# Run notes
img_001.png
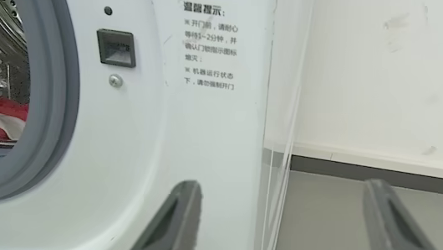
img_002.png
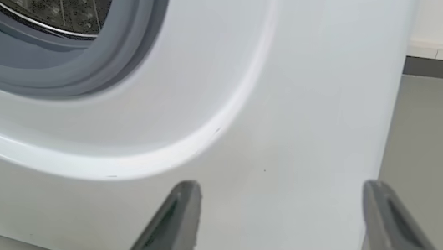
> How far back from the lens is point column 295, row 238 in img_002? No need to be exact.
35 cm
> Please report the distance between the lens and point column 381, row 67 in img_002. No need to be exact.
21 cm
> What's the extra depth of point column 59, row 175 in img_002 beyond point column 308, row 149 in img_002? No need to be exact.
15 cm
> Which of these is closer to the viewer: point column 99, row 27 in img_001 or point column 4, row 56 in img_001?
point column 99, row 27 in img_001
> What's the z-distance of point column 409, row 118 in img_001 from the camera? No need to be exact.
83 cm
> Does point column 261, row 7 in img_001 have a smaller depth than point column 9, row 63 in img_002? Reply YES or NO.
YES
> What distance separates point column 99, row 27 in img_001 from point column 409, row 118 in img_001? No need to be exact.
73 cm
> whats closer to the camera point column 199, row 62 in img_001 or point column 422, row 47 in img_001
point column 199, row 62 in img_001
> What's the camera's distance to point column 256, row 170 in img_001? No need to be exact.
27 cm
